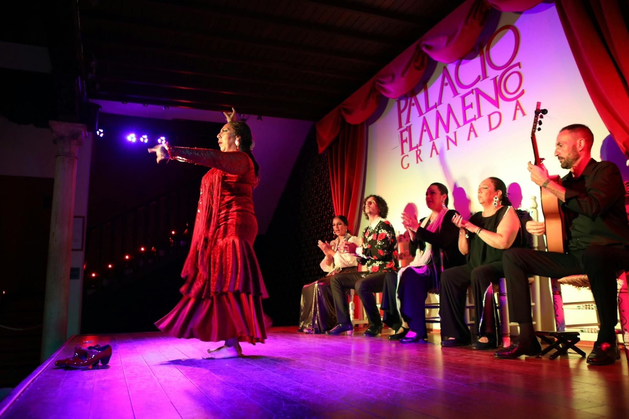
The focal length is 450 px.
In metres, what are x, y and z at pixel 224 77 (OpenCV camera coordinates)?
(-1.10, -1.61, 5.52)

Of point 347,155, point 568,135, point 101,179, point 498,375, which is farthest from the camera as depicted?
point 101,179

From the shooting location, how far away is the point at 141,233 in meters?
8.89

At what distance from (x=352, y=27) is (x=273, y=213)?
16.2 ft

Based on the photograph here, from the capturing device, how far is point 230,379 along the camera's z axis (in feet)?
6.13

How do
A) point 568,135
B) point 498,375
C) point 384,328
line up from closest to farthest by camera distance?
point 498,375
point 568,135
point 384,328

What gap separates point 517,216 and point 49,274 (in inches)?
198

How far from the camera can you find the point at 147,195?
29.4ft

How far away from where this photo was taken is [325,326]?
468cm

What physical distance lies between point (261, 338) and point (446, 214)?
192 centimetres

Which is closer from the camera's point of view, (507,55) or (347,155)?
(507,55)

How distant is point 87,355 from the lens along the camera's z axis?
227cm

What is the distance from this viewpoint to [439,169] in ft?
14.9

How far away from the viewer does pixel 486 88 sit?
13.2ft

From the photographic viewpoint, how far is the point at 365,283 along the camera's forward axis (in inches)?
167

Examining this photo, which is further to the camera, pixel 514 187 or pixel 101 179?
pixel 101 179

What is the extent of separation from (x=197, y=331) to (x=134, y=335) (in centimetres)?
262

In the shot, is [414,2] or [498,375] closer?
[498,375]

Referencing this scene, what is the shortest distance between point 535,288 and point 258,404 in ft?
9.11

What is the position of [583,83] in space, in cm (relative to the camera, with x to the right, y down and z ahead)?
(188, -88, 315)

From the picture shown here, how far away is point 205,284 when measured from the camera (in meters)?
2.61

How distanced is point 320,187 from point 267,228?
277cm

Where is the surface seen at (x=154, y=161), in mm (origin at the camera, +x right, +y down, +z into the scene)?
(-3204, -960, 9086)
